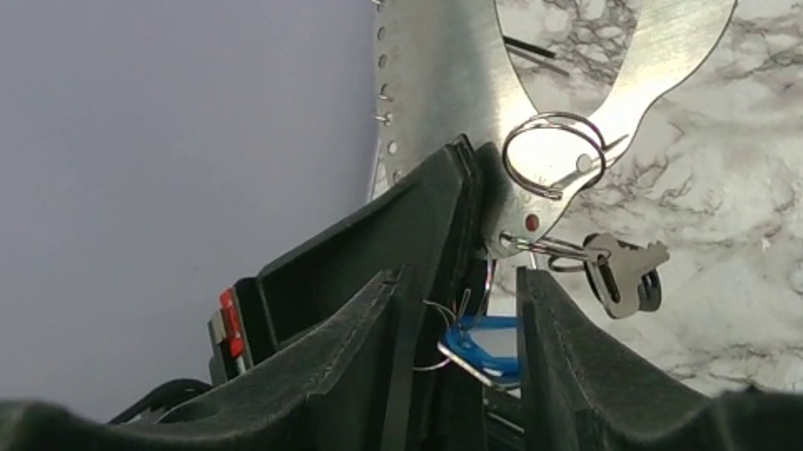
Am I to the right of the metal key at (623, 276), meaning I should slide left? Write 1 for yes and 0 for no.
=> 0
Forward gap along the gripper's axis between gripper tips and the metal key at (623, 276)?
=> 9 millimeters more.
